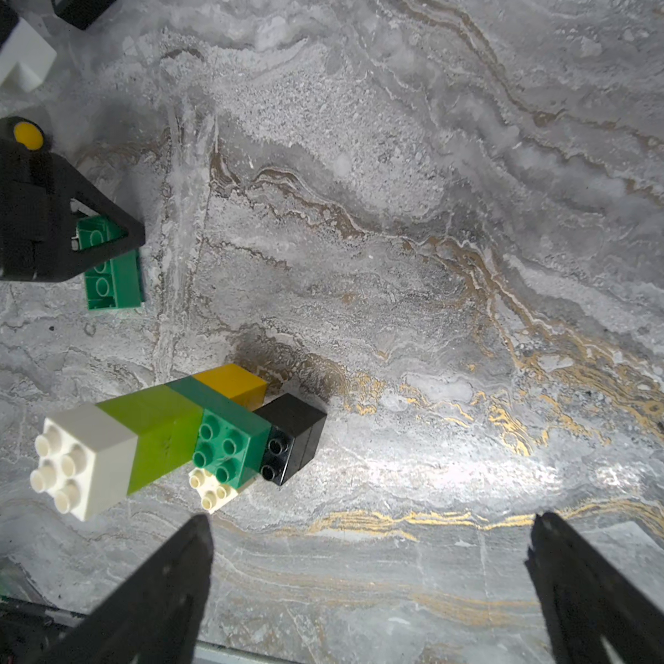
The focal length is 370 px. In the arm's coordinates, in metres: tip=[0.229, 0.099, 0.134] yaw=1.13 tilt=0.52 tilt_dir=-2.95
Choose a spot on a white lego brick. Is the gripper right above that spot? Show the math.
White lego brick: pixel (85, 446)
Where the gripper would land: (449, 407)
Offset right in the picture ≈ -0.131 m
Offset up in the picture ≈ 0.001 m
Picture right, in the arm's axes = (cos(yaw), sin(yaw)) = (cos(1.13), sin(1.13)) = (0.427, 0.904)
Picture up, in the arm's axes = (-sin(yaw), cos(yaw)) = (-0.904, 0.427)
Move = offset right × picture right + offset up × picture up = -0.131 × (0.427, 0.904) + 0.001 × (-0.904, 0.427) = (-0.057, -0.118) m
Target = tip + move = (0.229, 0.099) + (-0.057, -0.118) = (0.172, -0.019) m
Distance to move = √((-0.057)² + (-0.118)²) = 0.131 m
Lined up (within 0.02 m)? 0.131 ≥ 0.02, so no
